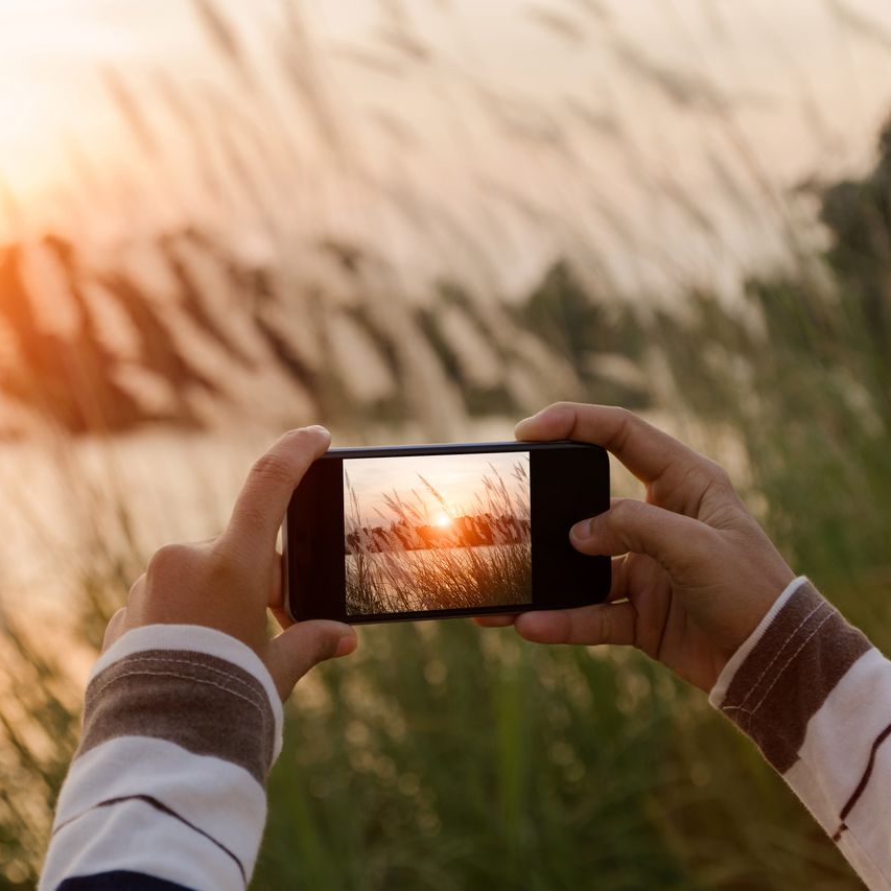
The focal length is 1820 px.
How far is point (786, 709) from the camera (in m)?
0.634
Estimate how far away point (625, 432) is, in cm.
69.5
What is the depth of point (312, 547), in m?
0.669
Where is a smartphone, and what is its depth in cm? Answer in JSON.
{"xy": [443, 533], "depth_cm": 68.7}
